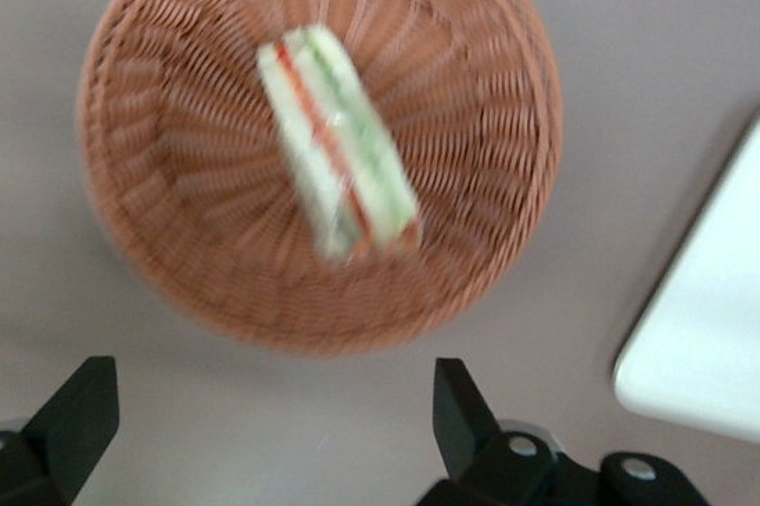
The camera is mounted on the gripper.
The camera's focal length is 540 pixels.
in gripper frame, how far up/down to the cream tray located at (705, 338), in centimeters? down 10.7
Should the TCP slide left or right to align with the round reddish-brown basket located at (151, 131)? left
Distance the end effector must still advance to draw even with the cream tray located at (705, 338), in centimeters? 24.7
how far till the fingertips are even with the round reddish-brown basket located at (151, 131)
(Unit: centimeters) 21.6
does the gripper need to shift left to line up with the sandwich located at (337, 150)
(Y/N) N
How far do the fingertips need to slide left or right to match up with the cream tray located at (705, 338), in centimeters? right 32.1
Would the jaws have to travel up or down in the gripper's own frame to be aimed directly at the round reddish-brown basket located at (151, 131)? up
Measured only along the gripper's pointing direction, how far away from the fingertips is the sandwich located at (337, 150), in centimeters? 13.0
